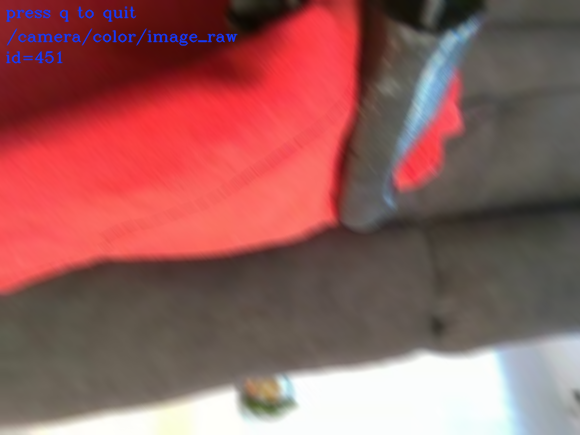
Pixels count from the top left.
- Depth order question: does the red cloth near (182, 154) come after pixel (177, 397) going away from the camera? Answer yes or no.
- no
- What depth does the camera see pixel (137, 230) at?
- Pixel (137, 230) sits about 2.6 inches away.
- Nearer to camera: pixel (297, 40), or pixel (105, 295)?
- Pixel (297, 40), by the look of it.
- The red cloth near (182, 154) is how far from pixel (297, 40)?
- Roughly 1.0 inches in a straight line.
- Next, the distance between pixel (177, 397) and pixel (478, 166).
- I'd say 22.9 inches.
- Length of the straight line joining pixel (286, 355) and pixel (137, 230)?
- Straight line: 18.1 inches.
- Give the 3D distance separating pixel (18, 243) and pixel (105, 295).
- 17.3 inches or so.
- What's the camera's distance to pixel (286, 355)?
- Approximately 19.2 inches.
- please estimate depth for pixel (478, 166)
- Somewhere near 23.3 inches.
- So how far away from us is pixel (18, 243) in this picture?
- 2.5 inches from the camera.
